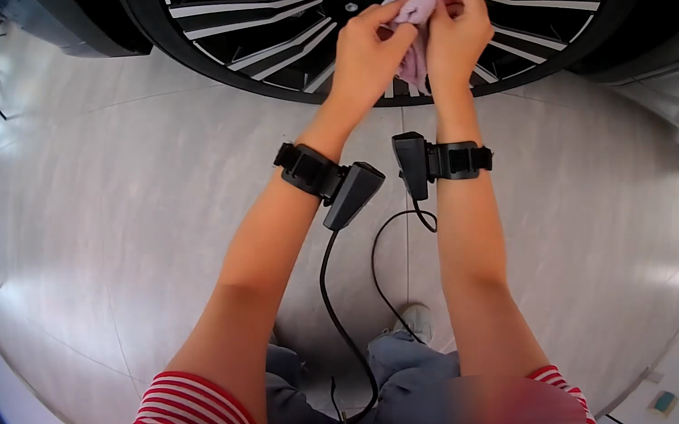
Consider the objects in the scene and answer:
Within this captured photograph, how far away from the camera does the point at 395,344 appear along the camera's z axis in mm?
434

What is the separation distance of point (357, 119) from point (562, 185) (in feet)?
2.41

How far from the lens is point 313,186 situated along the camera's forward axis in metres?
0.24

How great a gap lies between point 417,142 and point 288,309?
1.505ft

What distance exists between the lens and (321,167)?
24.0cm

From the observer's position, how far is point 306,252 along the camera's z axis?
1.882 ft

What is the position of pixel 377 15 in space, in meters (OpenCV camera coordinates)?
(0.031, -0.177, 0.202)

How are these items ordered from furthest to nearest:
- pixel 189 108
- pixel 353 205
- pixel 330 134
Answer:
pixel 189 108, pixel 353 205, pixel 330 134

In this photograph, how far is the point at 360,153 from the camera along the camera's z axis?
1.917ft

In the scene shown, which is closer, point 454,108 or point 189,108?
point 454,108

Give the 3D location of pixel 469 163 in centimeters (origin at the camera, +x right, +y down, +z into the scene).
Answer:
(12.2, -4.5, 23.8)

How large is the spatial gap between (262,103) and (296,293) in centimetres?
41.6

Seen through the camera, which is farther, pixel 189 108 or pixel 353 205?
pixel 189 108

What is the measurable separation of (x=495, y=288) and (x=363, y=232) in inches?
14.31

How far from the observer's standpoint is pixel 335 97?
0.750 ft

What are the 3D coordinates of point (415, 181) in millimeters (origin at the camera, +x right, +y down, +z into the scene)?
(79, -31, 279)

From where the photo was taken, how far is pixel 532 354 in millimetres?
179

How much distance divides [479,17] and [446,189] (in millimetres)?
180

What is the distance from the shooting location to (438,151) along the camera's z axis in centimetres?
26.3

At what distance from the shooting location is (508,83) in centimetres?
38.6

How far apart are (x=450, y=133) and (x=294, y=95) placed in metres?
0.32

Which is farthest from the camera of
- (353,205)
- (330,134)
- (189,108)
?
(189,108)
